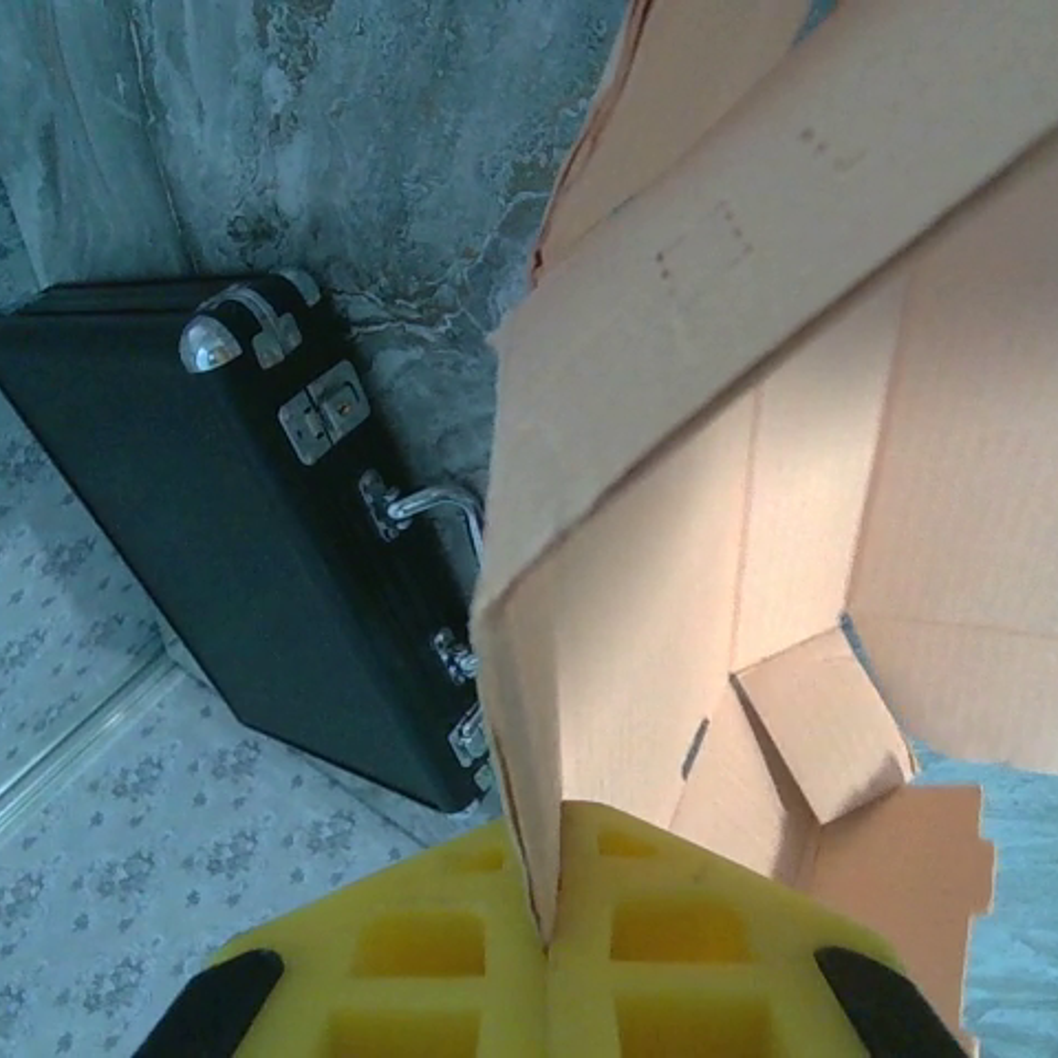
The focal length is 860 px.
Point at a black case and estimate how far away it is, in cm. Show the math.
Position in the image: (307, 616)
Opposite edges: (120, 285), (478, 780)
Apparent size = √((478 - 120)² + (780 - 285)²) = 611 px
Physical size ≈ 29.6 cm
Distance from the camera = focal length · physical size / apparent size = 860 · 29.6 / 611 = 41.7 cm
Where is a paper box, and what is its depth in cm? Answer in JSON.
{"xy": [920, 417], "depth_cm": 18.5}
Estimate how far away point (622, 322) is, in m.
0.065
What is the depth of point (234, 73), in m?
0.300
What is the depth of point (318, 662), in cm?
42.4
